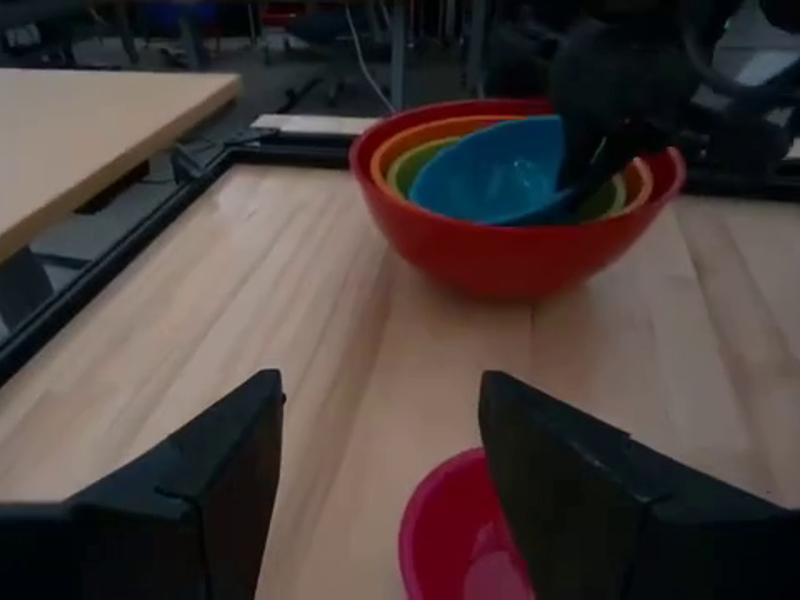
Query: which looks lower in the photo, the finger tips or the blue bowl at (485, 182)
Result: The finger tips
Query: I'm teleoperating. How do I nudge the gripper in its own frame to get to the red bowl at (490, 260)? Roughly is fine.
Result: 9 centimetres right, 5 centimetres down, 27 centimetres forward
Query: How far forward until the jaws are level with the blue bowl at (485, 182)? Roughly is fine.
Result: Around 42 centimetres
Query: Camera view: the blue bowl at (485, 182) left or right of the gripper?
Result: Right
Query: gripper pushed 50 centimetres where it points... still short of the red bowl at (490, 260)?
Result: Nope
